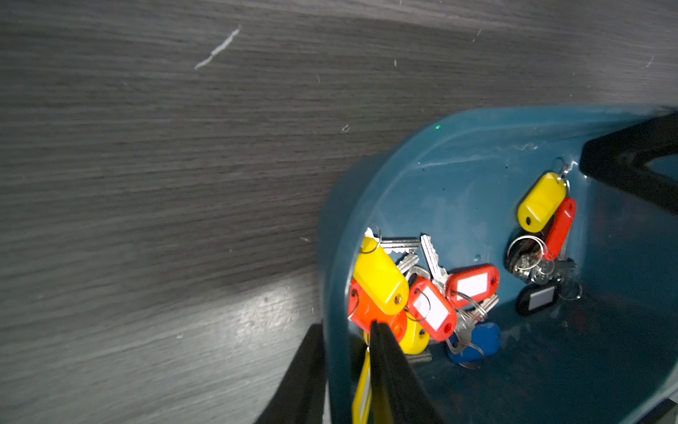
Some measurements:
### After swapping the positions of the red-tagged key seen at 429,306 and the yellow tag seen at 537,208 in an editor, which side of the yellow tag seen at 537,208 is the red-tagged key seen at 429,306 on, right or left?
right

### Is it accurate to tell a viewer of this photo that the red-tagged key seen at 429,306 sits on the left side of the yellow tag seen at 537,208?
yes

